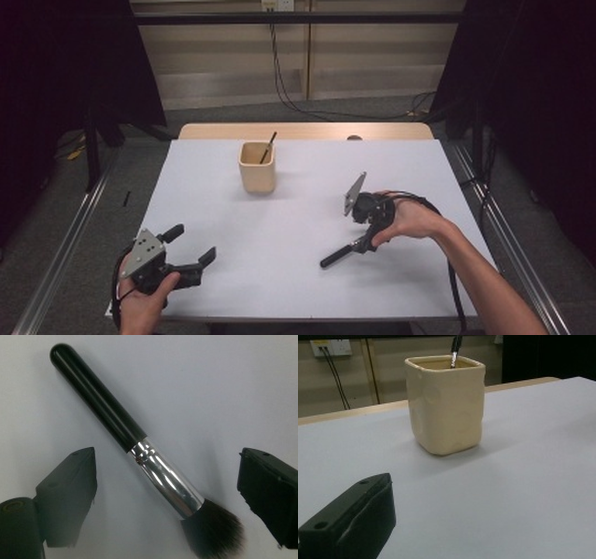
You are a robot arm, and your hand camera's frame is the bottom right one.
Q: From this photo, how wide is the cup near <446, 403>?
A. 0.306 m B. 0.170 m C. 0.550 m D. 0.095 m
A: D
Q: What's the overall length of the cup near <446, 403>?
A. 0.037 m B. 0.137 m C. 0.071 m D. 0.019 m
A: B
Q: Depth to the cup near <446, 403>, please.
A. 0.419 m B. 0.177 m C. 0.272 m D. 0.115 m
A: C
